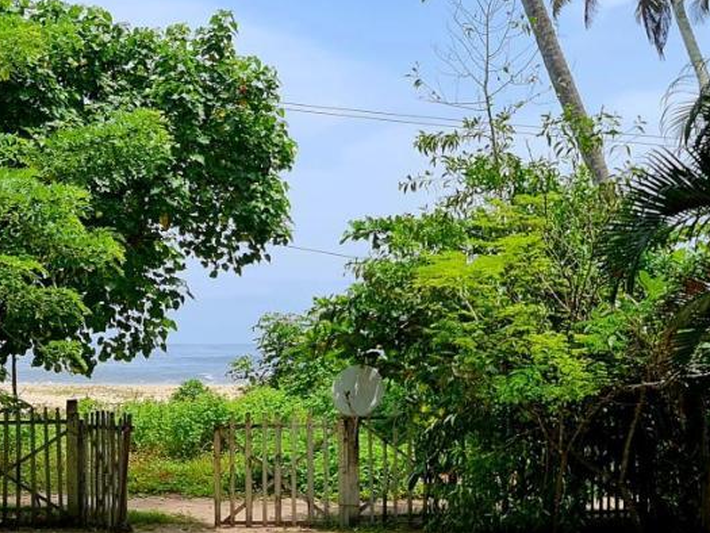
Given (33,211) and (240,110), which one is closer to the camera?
(33,211)

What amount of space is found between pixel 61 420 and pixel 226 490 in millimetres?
5834

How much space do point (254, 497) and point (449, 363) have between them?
6.26 m

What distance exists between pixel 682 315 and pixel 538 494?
5.18 meters

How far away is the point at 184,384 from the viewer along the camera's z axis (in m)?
28.4

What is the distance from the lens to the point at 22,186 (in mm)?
8743

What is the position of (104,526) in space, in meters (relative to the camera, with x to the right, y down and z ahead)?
(-3.30, 3.43, 13.94)

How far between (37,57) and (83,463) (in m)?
6.30

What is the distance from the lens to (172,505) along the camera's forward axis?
17.8 metres

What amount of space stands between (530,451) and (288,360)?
11.1 m

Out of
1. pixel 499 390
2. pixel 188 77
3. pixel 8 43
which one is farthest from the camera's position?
pixel 188 77

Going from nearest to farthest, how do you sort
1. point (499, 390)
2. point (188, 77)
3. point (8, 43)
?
1. point (8, 43)
2. point (499, 390)
3. point (188, 77)

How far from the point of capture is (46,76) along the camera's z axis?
1345 cm

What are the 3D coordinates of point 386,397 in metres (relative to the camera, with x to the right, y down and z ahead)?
(0.40, 1.75, 14.56)

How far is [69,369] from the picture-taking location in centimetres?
1276

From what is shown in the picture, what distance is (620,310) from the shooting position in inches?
486

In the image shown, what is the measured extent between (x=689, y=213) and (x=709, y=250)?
1753mm

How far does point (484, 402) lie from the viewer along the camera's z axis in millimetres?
12531

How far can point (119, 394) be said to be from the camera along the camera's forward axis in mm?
40996

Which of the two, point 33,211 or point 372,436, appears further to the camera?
point 372,436

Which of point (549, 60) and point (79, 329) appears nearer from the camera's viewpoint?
point (79, 329)

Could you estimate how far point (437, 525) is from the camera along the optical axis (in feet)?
44.7

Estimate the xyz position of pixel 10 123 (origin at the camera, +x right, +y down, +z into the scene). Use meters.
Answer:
(-4.32, -1.79, 13.42)
